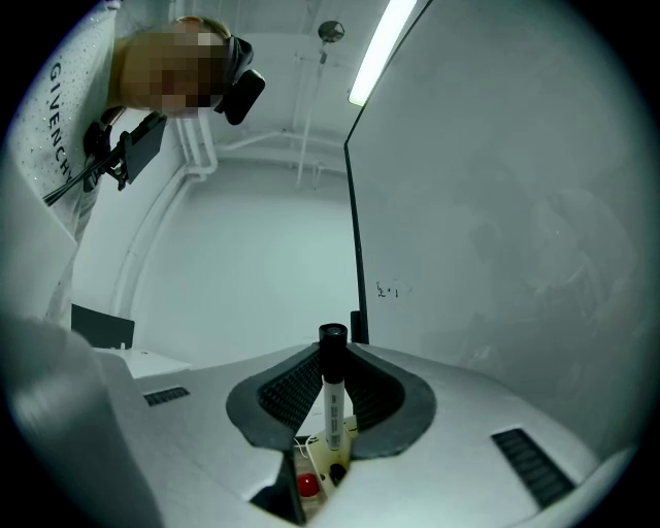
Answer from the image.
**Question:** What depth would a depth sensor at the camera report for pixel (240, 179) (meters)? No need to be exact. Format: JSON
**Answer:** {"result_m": 1.9}

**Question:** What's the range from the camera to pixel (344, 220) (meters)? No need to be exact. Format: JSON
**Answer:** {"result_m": 2.0}

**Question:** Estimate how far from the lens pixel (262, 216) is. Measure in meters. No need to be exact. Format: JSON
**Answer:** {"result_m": 1.8}

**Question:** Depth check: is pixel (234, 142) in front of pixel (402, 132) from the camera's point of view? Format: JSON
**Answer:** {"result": false}

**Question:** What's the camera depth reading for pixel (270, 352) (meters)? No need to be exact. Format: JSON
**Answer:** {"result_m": 1.3}

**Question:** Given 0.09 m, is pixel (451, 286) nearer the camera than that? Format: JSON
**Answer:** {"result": false}

